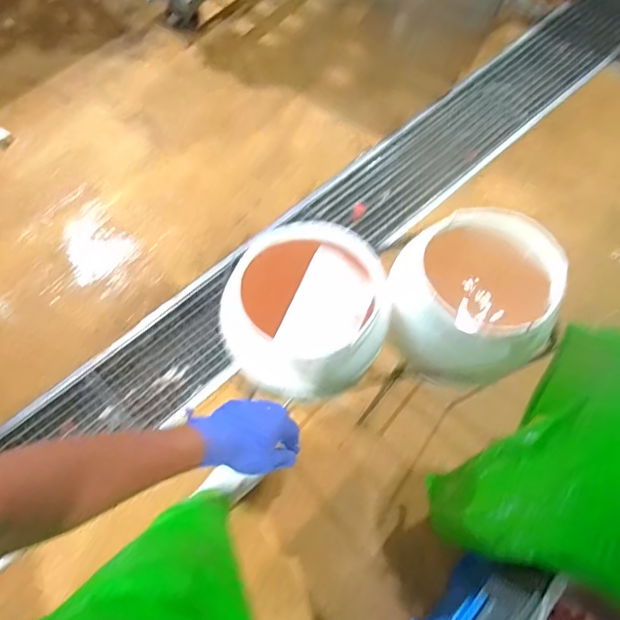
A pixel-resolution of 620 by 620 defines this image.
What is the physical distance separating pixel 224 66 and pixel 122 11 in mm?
395

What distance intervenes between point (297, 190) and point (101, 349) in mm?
691

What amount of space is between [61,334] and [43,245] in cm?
25.6

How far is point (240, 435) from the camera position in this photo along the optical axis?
50.5cm

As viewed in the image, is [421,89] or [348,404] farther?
[421,89]

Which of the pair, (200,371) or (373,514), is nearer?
(373,514)

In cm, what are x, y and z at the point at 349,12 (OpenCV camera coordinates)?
(13.1, -98.2, 165.9)

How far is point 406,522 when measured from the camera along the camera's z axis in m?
1.15

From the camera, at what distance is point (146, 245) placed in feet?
4.60

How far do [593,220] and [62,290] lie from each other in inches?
57.16

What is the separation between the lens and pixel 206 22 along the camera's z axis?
1631 millimetres

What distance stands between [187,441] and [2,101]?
5.384ft

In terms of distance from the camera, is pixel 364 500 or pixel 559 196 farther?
pixel 559 196

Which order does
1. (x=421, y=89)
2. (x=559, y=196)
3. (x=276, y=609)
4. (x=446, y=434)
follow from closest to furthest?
1. (x=276, y=609)
2. (x=446, y=434)
3. (x=559, y=196)
4. (x=421, y=89)

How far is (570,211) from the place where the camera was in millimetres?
1369

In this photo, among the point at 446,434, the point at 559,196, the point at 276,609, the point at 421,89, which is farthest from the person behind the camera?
the point at 421,89

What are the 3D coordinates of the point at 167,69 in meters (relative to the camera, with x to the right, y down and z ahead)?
(-0.449, -0.756, 1.577)

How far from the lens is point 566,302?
142.7cm

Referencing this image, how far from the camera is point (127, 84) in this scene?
1.57m

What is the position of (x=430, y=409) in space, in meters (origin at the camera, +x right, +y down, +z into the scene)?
(0.292, 0.240, 1.224)

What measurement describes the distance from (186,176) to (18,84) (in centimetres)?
68.9

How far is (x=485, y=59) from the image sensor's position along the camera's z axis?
5.150 ft

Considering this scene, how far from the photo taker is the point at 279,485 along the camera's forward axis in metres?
1.18
